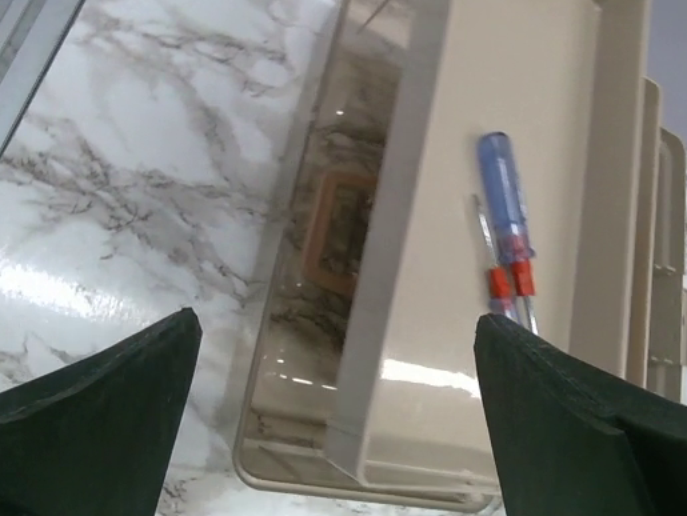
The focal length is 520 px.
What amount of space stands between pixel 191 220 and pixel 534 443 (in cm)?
37.9

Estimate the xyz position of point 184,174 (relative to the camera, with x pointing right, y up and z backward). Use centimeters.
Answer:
(-13.2, 7.0, -43.9)

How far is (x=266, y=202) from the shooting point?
1.535ft

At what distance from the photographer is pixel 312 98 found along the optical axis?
1.656ft

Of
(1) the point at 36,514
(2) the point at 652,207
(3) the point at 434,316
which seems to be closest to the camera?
(1) the point at 36,514

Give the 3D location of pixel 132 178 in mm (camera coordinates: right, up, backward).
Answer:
(-168, 64, -420)

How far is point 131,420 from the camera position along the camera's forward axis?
107 millimetres

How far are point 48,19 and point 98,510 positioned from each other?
1.460 feet

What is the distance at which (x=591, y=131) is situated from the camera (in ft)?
1.250

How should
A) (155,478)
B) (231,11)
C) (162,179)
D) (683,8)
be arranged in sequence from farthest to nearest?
(683,8) → (231,11) → (162,179) → (155,478)

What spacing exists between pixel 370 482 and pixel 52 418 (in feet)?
0.610

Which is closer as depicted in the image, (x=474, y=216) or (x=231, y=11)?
(x=474, y=216)

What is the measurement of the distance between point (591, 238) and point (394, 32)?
1.088 ft

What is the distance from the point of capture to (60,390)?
9.0cm

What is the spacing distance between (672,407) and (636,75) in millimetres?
353

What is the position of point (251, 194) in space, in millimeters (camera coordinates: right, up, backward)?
(-81, 56, -463)

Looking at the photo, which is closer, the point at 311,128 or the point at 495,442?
the point at 495,442

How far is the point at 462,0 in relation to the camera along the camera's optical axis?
0.339 m

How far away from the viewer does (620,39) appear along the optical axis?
1.249ft

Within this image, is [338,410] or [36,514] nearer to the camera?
[36,514]

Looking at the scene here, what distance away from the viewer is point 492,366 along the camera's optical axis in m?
0.130

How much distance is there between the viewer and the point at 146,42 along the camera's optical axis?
44.0cm
